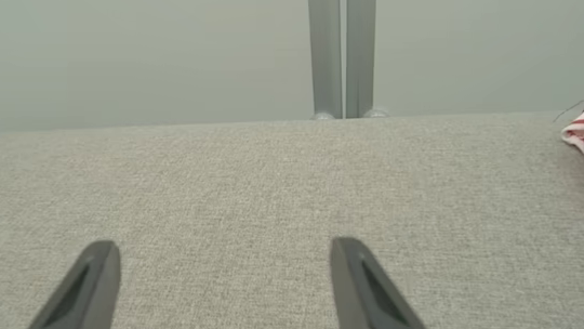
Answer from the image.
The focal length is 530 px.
Prompt: Estimate the distance that separates the spot at pixel [30, 301] and the spot at pixel [435, 262].
1: 356 mm
2: 181 mm
3: 92 mm
4: 47 mm
Response: 2

Prompt: What depth does the camera see the spot at pixel [435, 262] at?
1: 152 mm
2: 238 mm
Response: 2

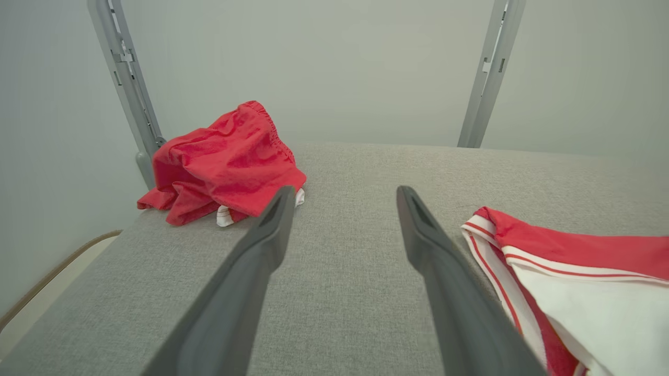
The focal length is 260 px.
Prompt: Estimate the distance that separates the spot at pixel [577, 265] and the spot at pixel [62, 320].
1: 284 mm
2: 1102 mm
3: 446 mm
4: 701 mm
Response: 3

Prompt: What depth does the camera see the spot at pixel [577, 265] at?
1: 210 mm
2: 53 mm
3: 106 mm
Response: 1

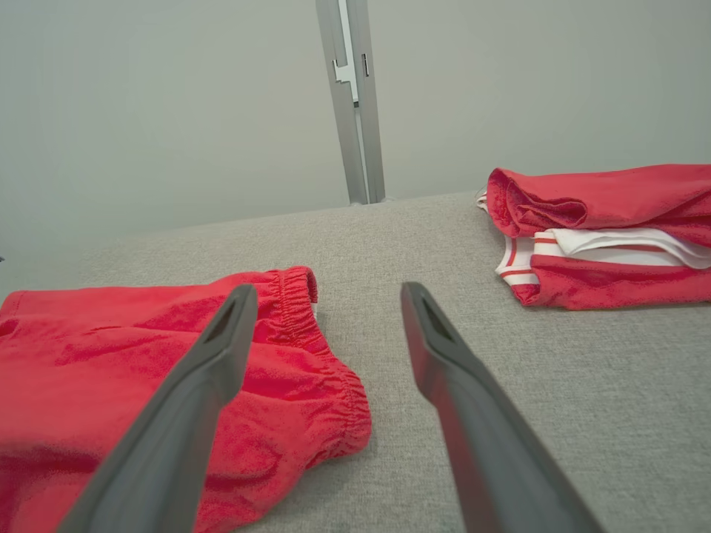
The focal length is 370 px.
Prompt: Estimate the distance that separates the spot at pixel [618, 362] and the spot at pixel [331, 168].
1: 590 mm
2: 1232 mm
3: 2573 mm
4: 283 mm
Response: 1

Prompt: What depth does the camera see the spot at pixel [439, 19] at?
1: 1143 mm
2: 580 mm
Response: 2

